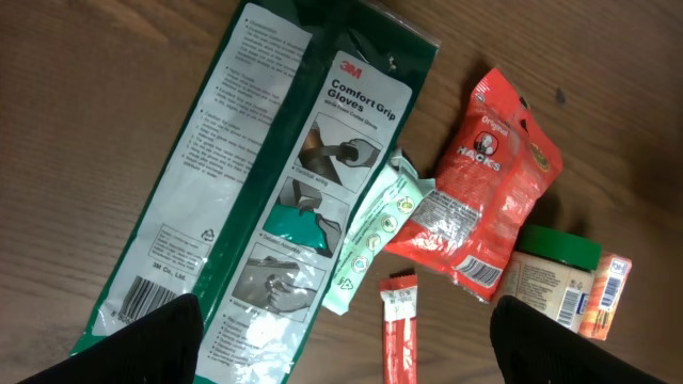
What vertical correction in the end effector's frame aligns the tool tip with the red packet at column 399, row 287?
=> Down 12.3 centimetres.
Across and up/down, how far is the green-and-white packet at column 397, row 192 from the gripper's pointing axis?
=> Right 4.0 centimetres and down 4.0 centimetres.
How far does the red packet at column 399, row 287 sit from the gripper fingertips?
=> 20.0 centimetres.
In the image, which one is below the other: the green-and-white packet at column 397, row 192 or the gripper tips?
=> The gripper tips.
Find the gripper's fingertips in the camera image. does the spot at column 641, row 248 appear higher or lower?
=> Higher.
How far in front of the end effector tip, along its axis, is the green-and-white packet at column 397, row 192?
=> 15.9 centimetres.
